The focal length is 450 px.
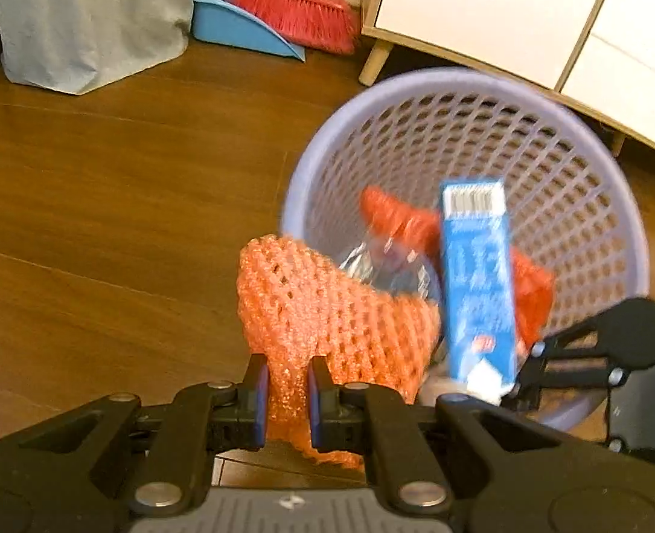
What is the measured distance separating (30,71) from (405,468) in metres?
0.743

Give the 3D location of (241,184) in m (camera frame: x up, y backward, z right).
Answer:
(0.091, -0.497, -0.094)

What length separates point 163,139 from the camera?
52.2 centimetres

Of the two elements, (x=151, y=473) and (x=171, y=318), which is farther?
(x=171, y=318)

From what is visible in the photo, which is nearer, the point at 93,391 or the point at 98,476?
the point at 98,476

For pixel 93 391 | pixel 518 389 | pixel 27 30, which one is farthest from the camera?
pixel 27 30

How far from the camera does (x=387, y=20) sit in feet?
2.204

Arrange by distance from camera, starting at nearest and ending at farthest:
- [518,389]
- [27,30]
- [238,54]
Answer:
[518,389] < [27,30] < [238,54]

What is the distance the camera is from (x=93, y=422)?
0.080 m

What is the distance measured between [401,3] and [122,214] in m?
0.543

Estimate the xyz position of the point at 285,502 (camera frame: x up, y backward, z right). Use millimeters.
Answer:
(-35, -61, -6)

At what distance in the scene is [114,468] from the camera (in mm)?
70

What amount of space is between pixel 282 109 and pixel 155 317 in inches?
14.70

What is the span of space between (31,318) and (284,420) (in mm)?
306

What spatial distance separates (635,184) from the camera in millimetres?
789

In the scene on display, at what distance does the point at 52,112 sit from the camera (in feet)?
1.687

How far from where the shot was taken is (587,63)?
2.155ft

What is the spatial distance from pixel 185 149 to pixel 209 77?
0.636 ft

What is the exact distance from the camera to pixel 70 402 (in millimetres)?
298

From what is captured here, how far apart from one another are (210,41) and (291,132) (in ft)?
1.001

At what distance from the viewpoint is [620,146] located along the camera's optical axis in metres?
0.857

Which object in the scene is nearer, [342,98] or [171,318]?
[171,318]

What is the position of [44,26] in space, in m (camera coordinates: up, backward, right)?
(0.354, -0.508, -0.408)
